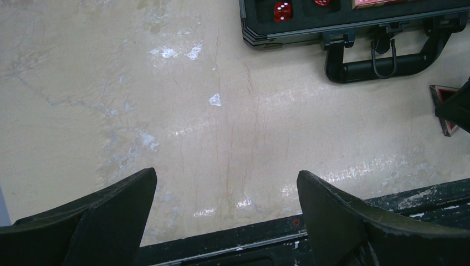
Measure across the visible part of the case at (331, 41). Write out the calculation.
True size ~ 23.6 cm
Opposite edges: (244, 41), (446, 41)
Size in the image = 446 - 244 = 202 px
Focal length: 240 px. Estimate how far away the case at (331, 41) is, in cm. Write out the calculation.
Distance from the camera = focal length * true size / size in the image = 240 * 23.6 / 202 = 28.0 cm
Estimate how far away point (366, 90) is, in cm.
31.6
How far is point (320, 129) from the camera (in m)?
0.32
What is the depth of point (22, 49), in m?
0.33
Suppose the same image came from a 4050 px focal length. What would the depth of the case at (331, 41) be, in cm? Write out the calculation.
Distance from the camera = focal length * true size / size in the image = 4050 * 23.6 / 202 = 473.2 cm
